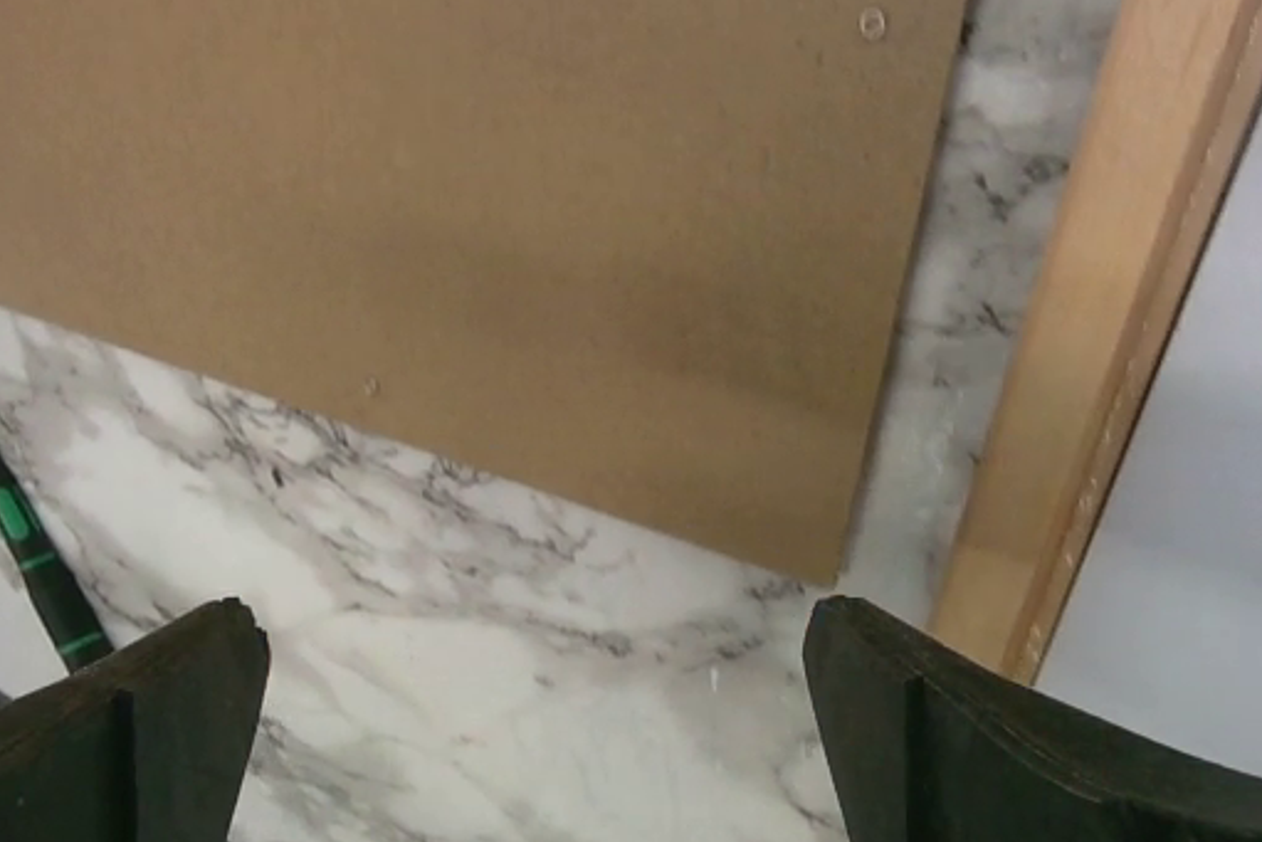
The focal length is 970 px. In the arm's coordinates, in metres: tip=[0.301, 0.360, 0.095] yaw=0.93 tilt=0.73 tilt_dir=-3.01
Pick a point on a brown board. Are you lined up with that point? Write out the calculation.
Brown board: pixel (537, 186)
Going straight down, the gripper lands at: (724, 482)
Offset right in the image ≈ -0.044 m
Offset up in the image ≈ 0.059 m
Image right, in the arm's axes = (cos(yaw), sin(yaw)) = (cos(0.93), sin(0.93)) = (0.598, 0.802)
Image up, in the arm's axes = (-sin(yaw), cos(yaw)) = (-0.802, 0.598)
Move = offset right × image right + offset up × image up = -0.044 × (0.598, 0.802) + 0.059 × (-0.802, 0.598) = (-0.074, 0.000) m
Target = tip + move = (0.301, 0.360) + (-0.074, 0.000) = (0.227, 0.360) m
Distance to move = √((-0.074)² + 0.000²) = 0.074 m
Lined up (within 0.02 m)? 0.074 ≥ 0.02, so no
